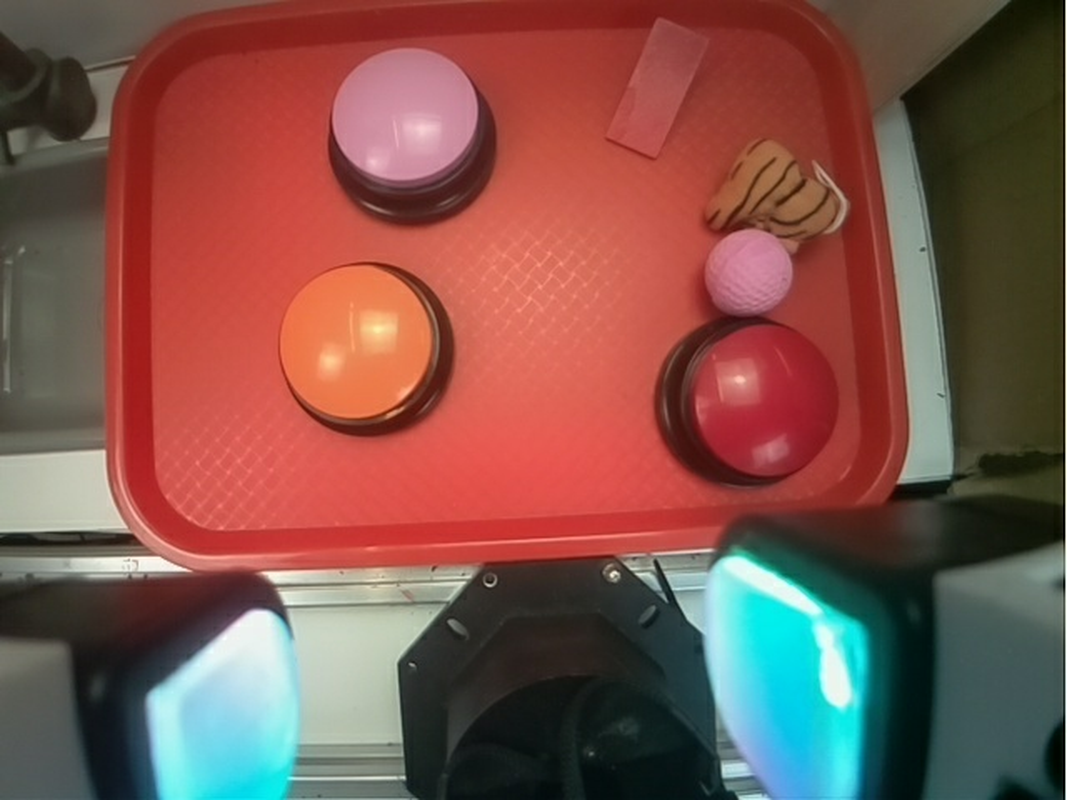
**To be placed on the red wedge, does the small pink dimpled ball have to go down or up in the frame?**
up

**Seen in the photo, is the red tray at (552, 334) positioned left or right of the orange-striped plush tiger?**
left

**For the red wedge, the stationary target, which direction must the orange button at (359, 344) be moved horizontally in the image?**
right

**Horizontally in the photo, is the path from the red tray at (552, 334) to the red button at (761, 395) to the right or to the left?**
right

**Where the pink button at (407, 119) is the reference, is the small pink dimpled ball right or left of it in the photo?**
right

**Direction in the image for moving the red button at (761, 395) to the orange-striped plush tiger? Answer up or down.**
up

